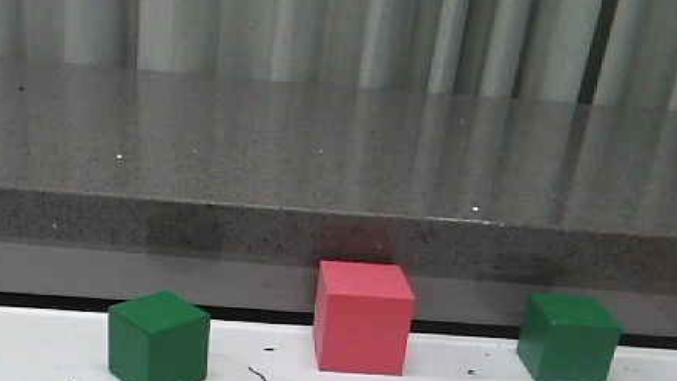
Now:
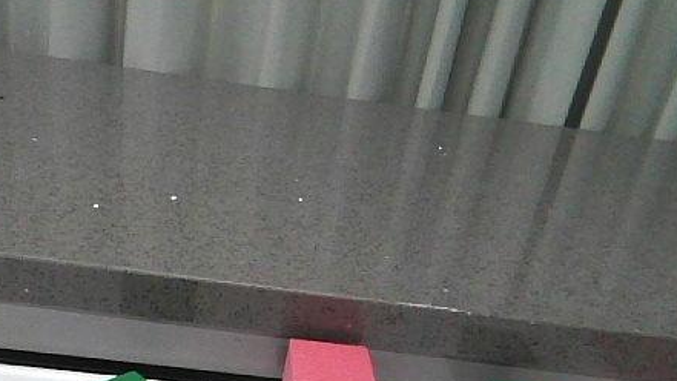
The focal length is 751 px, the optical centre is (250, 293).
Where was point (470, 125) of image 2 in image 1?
[484, 103]
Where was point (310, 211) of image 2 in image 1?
[332, 158]
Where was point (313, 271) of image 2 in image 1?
[340, 197]
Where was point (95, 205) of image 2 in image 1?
[118, 156]
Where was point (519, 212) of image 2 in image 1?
[542, 158]
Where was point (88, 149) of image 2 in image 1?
[108, 121]
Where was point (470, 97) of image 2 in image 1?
[480, 86]
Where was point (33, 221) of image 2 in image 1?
[57, 167]
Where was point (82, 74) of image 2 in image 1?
[98, 73]
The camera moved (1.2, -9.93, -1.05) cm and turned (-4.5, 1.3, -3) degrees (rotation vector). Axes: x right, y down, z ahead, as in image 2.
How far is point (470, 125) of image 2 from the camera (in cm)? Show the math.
Match in image 1: (484, 103)
Lens distortion: small
Without the rotation = (484, 103) rotated by (4.5, -1.3, 3) degrees = (482, 53)
Disparity in y = 53 − 125 = -72 px
Pixels from centre = 53 − 293 = -240 px
Depth = (focal length × move down − pixels from centre × move ahead) / disparity = (751 × (-9.93) − (-240) × (-1.05)) / (-72) = (-7457.43 − 252) / (-72) = -7709.43 / (-72) = 107.1 cm
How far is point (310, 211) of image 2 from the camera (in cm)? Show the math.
Match in image 1: (332, 158)
Lens distortion: small
Without the rotation = (332, 158) rotated by (4.5, -1.3, 3) degrees = (325, 101)
Disparity in y = 101 − 211 = -110 px
Pixels from centre = 101 − 293 = -192 px
Depth = (focal length × move down − pixels from centre × move ahead) / disparity = (751 × (-9.93) − (-192) × (-1.05)) / (-110) = (-7457.43 − 201.6) / (-110) = -7659.03 / (-110) = 69.6 cm
